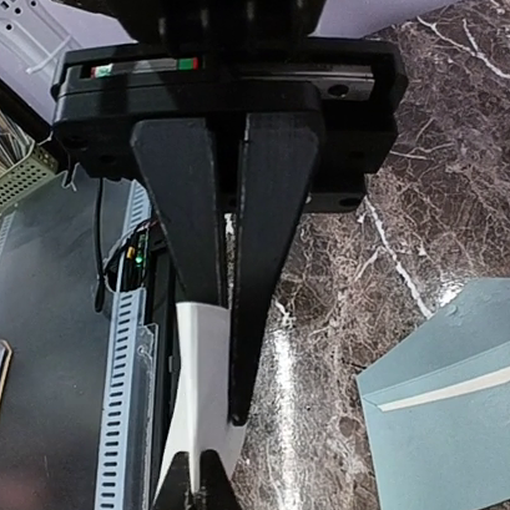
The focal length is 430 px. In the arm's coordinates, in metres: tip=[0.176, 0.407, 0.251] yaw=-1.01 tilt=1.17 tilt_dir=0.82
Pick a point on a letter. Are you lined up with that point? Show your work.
Letter: pixel (197, 380)
Going straight down, the gripper lands at: (366, 496)
Offset right in the picture ≈ 0.009 m (measured parallel to the ground, though from here the point appears left of the landing spot)
Offset up in the picture ≈ 0.017 m
Picture right, in the arm's axes = (cos(yaw), sin(yaw)) = (cos(-1.01), sin(-1.01)) = (0.532, -0.847)
Picture up, in the arm's axes = (-sin(yaw), cos(yaw)) = (0.847, 0.532)
Move = offset right × picture right + offset up × picture up = 0.009 × (0.532, -0.847) + 0.017 × (0.847, 0.532) = (0.019, 0.001) m
New position = tip + move = (0.176, 0.407) + (0.019, 0.001) = (0.195, 0.408) m
Length of the move = √(0.019² + 0.001²) = 0.019 m
Lined up (within 0.02 m)? 0.019 < 0.02, so yes
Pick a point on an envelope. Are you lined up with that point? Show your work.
Envelope: pixel (493, 399)
Going straight down, the gripper lands at: (366, 496)
Offset right in the picture ≈ 0.105 m
Offset up in the picture ≈ 0.046 m
Picture right, in the arm's axes = (cos(yaw), sin(yaw)) = (cos(-1.01), sin(-1.01)) = (0.532, -0.847)
Picture up, in the arm's axes = (-sin(yaw), cos(yaw)) = (0.847, 0.532)
Move = offset right × picture right + offset up × picture up = 0.105 × (0.532, -0.847) + 0.046 × (0.847, 0.532) = (0.095, -0.064) m
New position = tip + move = (0.176, 0.407) + (0.095, -0.064) = (0.271, 0.343) m
Length of the move = √(0.095² + (-0.064)²) = 0.115 m
Lined up (within 0.02 m)? 0.115 ≥ 0.02, so no
